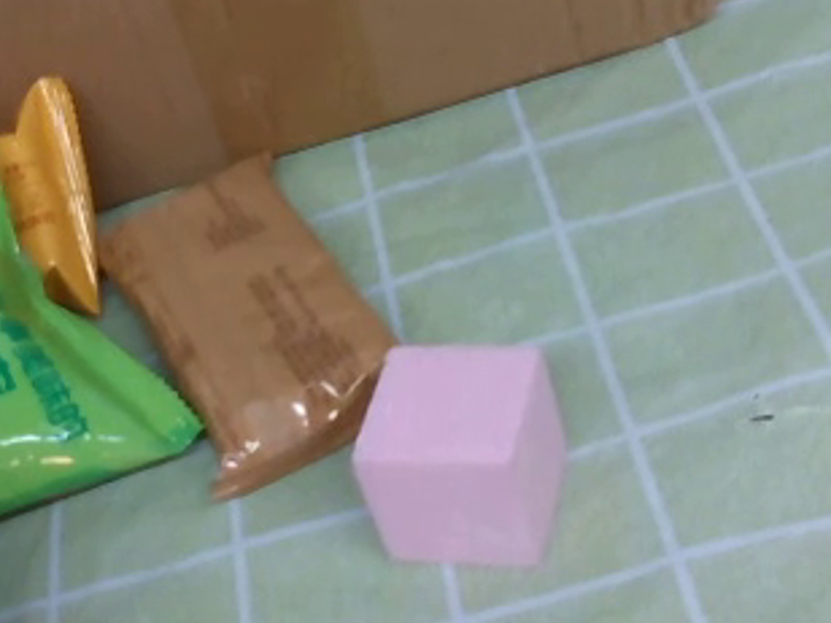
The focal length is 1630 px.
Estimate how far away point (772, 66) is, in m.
0.480
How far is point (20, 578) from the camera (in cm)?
42.1
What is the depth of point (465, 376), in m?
0.372
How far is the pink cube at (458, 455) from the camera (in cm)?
37.7
